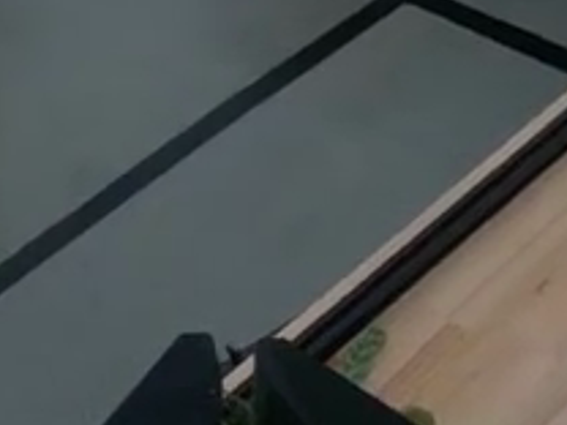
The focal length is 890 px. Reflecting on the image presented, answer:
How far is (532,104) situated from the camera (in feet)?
6.85

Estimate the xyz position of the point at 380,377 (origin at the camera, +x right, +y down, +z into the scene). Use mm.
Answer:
(64, 114, 619)

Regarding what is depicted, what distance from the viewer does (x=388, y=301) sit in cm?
66.0

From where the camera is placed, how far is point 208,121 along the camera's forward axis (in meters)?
2.17

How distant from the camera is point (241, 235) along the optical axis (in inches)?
75.06

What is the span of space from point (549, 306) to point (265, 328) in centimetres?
112.5

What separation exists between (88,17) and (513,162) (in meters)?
2.03

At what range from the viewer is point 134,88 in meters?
2.30

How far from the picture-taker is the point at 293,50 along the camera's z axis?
2326 mm

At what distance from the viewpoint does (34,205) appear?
2.04 m

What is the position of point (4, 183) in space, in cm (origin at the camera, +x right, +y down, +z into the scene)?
(-69.0, -7.1, 210.6)

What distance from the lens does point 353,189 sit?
6.451 feet

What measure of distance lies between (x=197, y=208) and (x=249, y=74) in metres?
0.47

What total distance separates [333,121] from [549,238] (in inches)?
57.28

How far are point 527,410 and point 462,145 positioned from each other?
147.6cm

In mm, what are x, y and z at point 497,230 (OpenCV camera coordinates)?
(158, 14, 696)

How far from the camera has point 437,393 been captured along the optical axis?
60.5 cm
